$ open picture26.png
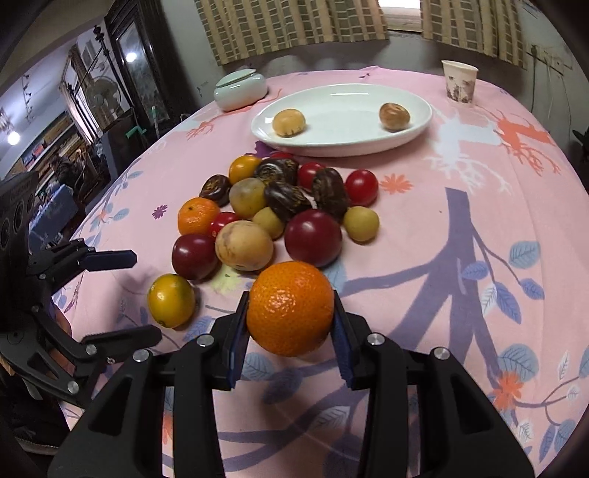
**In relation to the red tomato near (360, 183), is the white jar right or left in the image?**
Left

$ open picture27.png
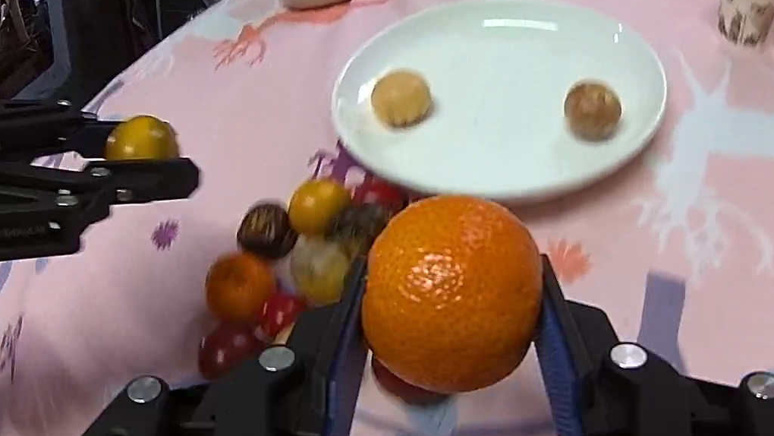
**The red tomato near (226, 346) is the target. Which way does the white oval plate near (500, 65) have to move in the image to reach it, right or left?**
Left

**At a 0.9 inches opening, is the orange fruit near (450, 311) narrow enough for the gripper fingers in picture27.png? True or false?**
False

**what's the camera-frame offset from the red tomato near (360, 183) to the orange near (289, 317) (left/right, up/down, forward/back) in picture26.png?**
Left 2.3 inches, then down 3.1 inches, then back 3.6 inches

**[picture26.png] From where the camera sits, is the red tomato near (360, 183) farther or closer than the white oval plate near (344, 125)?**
Closer

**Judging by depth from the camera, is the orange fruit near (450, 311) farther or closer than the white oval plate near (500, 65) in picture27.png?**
Closer

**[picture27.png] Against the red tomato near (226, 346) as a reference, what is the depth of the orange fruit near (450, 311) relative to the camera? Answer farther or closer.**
Closer

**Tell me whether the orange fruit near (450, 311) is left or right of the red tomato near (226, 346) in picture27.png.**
Right

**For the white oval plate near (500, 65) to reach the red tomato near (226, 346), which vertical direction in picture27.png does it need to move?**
Down

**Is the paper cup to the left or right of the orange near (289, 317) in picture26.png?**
Right

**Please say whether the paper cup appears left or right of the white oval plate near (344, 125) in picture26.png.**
Right

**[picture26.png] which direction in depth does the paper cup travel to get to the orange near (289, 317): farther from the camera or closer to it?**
Closer

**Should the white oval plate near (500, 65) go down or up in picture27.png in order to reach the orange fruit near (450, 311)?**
Down

